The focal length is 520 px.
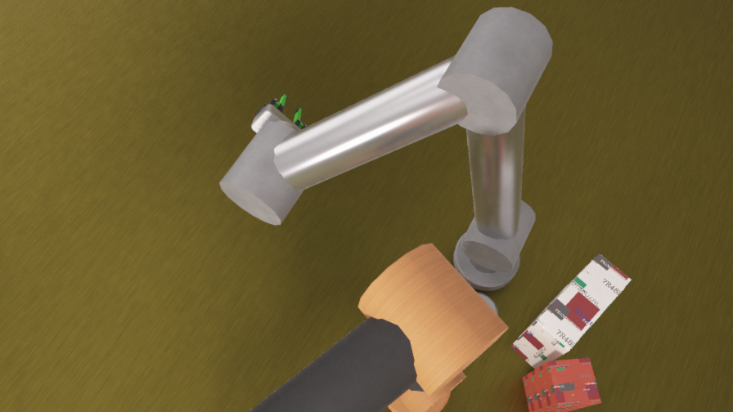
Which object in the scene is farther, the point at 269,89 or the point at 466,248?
the point at 269,89

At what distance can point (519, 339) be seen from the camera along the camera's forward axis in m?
0.992

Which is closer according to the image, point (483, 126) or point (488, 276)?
point (483, 126)

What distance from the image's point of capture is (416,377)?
51.3cm

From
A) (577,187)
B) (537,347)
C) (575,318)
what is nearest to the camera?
(575,318)

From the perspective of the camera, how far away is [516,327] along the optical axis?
1081 mm

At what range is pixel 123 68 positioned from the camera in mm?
1439

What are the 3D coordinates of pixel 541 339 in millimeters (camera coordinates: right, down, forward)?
(303, 232, 907)

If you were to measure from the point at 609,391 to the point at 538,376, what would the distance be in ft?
0.668

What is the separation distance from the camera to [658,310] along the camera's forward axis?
3.548 feet

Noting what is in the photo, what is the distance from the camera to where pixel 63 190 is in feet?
4.194

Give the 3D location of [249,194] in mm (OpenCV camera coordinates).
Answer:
(-161, -16, 716)

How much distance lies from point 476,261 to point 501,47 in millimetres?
515

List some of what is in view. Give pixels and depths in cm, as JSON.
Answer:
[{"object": "box", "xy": [561, 386], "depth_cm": 84.3}]

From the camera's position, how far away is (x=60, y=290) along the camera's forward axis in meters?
1.166

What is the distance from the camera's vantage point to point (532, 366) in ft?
3.427

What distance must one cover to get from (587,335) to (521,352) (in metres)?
0.149

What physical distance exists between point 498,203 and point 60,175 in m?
1.077
